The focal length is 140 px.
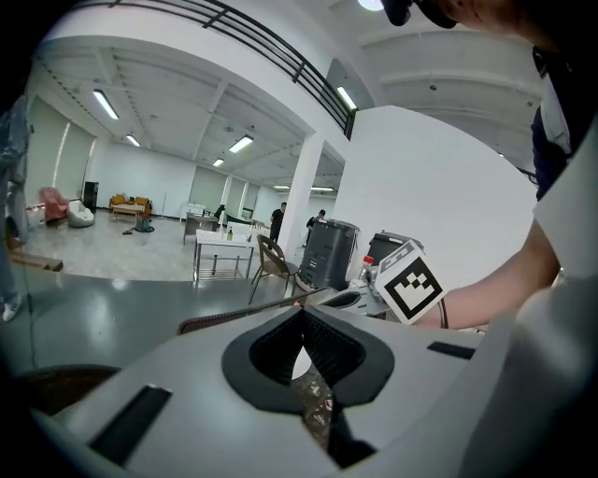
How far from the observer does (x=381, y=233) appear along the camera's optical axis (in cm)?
133.6

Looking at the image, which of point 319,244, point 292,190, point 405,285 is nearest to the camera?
point 405,285

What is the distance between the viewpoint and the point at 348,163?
2.443 meters

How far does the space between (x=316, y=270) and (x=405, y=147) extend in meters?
2.414

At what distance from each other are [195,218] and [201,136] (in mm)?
1969

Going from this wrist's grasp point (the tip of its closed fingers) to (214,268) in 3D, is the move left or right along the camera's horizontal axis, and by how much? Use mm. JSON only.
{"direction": "left", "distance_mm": 1082}

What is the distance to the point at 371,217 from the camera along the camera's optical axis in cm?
210.6

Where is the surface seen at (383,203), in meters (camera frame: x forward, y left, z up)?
(1.984, -1.301, 0.533)

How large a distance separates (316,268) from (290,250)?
496 mm

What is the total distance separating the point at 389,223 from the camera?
1.915m

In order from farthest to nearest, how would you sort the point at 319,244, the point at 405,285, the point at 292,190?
the point at 292,190
the point at 319,244
the point at 405,285

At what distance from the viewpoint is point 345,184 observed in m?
2.468

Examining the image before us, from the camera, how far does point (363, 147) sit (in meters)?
2.233

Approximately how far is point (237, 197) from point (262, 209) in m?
1.143

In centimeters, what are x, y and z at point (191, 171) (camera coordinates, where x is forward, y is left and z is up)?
(430.4, 416.0, 255.7)

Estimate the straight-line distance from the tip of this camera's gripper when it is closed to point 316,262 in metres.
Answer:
1.708

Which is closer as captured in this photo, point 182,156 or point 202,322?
point 202,322

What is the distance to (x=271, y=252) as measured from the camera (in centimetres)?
119.6

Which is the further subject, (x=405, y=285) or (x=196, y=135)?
(x=196, y=135)

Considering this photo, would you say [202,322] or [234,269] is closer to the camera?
[202,322]

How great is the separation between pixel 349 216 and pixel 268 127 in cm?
226.6

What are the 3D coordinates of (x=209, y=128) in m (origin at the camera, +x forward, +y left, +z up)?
(2.339, 2.003, 2.442)

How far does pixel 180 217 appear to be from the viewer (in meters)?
4.391

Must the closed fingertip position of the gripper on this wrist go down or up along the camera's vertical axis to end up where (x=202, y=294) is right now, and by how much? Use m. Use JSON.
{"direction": "down", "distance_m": 0.503}

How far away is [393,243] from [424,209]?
1.040 metres

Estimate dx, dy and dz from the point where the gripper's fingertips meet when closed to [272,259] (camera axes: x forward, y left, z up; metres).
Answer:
(1.099, 0.250, -0.131)

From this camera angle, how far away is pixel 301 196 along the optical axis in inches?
76.55
